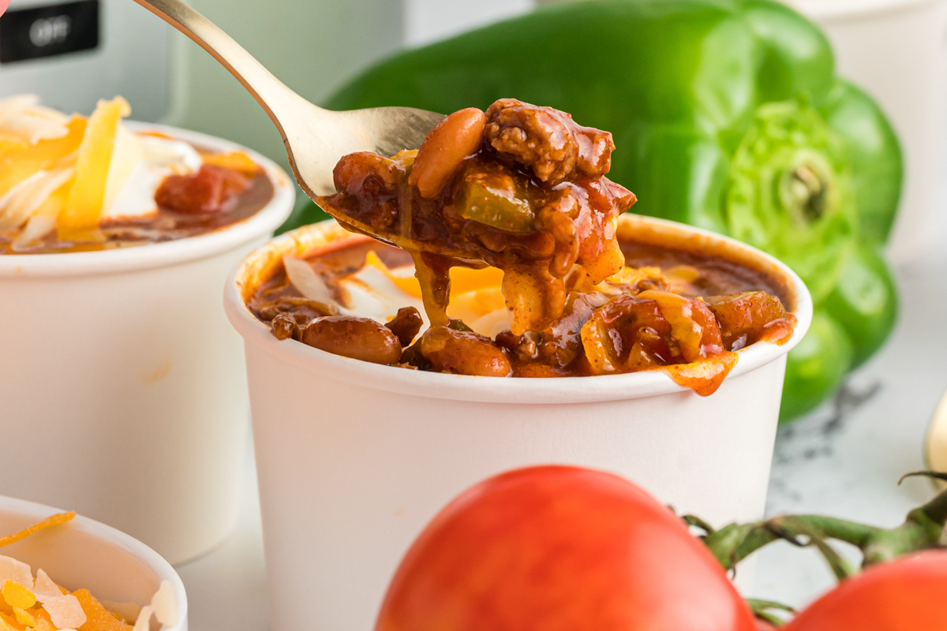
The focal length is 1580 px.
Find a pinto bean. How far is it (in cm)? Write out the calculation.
Pixel: (353, 338)
Opposite edges: (306, 328), (401, 349)
Apparent size = √((401 − 306)² + (349 − 328)²) = 97 px
Real size ≈ 1.6 cm
Distance = focal length × real size ÷ apparent size = 1580 × 1.6 ÷ 97 = 26.1 cm
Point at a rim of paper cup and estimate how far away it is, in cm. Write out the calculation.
Pixel: (507, 384)
Opposite edges: (247, 341), (806, 327)
Apparent size = √((806 − 247)² + (341 − 327)²) = 559 px
Real size ≈ 9.1 cm
Distance = focal length × real size ÷ apparent size = 1580 × 9.1 ÷ 559 = 25.7 cm
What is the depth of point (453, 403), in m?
0.255
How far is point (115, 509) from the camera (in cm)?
32.8
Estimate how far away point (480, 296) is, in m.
0.294
